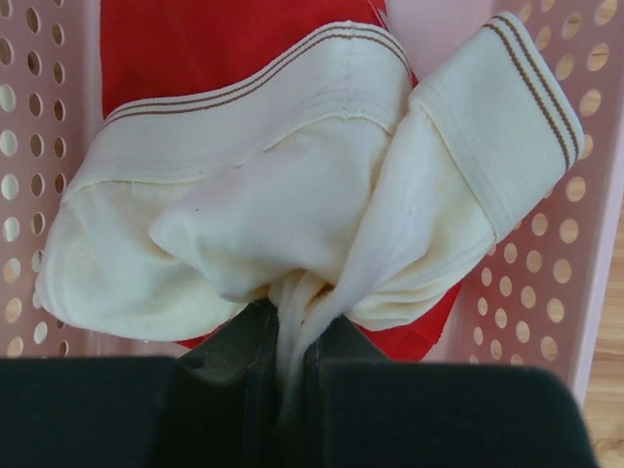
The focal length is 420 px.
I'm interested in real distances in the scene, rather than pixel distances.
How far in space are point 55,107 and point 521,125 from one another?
170 mm

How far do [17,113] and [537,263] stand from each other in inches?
7.83

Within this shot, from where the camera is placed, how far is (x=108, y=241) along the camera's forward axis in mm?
136

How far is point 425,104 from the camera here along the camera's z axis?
0.12 meters

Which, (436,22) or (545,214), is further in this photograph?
(436,22)

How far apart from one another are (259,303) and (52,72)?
5.02 inches

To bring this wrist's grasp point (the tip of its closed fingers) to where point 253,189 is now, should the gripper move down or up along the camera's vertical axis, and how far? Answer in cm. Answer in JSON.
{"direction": "up", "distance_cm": 3.0}

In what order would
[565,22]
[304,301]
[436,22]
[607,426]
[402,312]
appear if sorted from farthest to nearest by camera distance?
[607,426] → [436,22] → [565,22] → [402,312] → [304,301]

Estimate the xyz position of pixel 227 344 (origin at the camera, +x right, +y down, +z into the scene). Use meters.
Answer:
(-0.017, 0.022, 0.085)

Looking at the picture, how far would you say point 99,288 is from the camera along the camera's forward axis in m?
0.14

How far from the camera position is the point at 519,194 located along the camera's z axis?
120 mm

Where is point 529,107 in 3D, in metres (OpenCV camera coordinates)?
(0.062, -0.036, 0.118)

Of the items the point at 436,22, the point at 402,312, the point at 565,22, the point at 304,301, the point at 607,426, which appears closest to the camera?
the point at 304,301

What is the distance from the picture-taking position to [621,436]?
247 mm

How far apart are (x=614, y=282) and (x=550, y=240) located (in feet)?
0.36

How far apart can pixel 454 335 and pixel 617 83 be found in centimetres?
13.7

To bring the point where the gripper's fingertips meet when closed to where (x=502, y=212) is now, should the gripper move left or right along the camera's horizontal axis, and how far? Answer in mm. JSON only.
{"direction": "right", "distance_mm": 59}

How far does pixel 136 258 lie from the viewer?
0.14m

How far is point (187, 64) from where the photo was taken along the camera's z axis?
177mm

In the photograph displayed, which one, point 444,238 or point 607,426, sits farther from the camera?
point 607,426

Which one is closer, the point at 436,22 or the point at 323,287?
the point at 323,287

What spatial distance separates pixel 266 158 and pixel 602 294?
11.9cm

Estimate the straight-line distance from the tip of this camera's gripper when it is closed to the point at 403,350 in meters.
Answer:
0.08

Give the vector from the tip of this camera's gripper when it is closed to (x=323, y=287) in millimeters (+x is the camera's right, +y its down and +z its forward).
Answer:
(7, -5, -38)

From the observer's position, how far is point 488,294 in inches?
7.71

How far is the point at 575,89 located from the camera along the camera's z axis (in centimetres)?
14.7

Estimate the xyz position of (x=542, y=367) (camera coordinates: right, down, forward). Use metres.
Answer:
(0.088, 0.051, 0.158)
